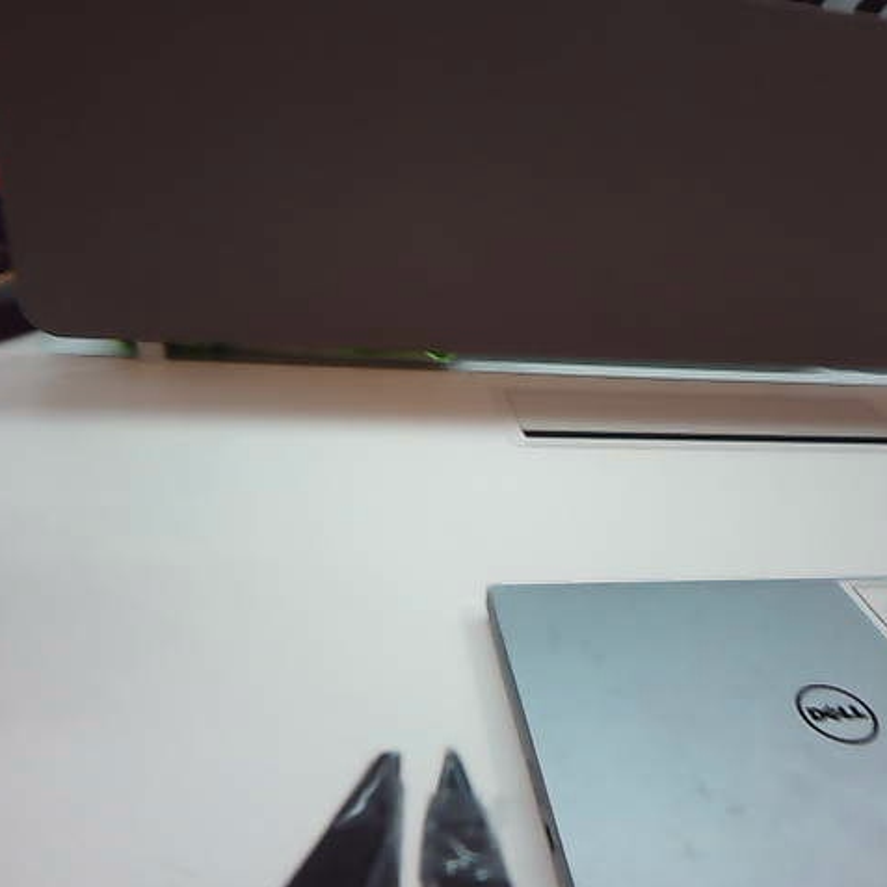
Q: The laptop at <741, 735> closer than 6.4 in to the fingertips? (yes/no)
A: no
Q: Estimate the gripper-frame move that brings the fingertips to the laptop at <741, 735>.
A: right 4.9 in, down 9.7 in and forward 9.1 in
